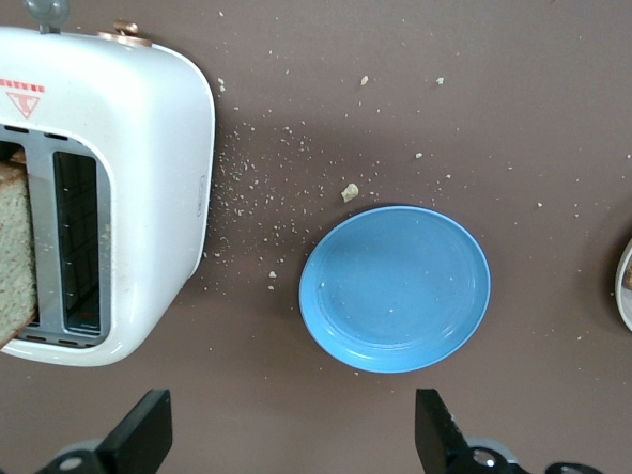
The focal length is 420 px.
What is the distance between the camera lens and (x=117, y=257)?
0.857 ft

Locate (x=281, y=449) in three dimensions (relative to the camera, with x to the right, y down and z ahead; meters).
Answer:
(-0.046, 0.284, 0.547)

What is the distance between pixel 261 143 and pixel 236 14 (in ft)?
0.363

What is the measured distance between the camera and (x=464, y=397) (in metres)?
0.509

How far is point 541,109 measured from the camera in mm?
380

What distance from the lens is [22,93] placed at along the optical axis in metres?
0.225

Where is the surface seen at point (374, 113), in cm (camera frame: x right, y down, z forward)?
(5.4, -11.4, 38.3)

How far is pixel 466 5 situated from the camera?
350 mm

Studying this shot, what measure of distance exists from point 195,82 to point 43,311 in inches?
8.04

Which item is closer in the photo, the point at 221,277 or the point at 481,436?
the point at 221,277

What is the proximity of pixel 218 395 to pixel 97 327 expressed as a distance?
25.3 cm

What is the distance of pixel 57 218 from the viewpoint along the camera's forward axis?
0.259 metres

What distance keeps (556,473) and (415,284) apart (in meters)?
0.351

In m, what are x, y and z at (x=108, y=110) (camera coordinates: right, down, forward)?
(-0.115, -0.070, 0.231)

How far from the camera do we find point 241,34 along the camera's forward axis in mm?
360

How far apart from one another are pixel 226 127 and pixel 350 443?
425 millimetres

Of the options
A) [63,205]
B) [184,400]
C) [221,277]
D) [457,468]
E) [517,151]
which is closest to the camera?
[457,468]

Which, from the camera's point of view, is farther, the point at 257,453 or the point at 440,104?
the point at 257,453

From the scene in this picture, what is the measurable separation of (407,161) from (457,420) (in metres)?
0.344

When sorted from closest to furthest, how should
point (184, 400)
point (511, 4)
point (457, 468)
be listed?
point (457, 468)
point (511, 4)
point (184, 400)

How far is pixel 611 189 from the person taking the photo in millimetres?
407

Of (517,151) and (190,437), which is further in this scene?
(190,437)

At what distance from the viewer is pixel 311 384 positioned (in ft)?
1.653
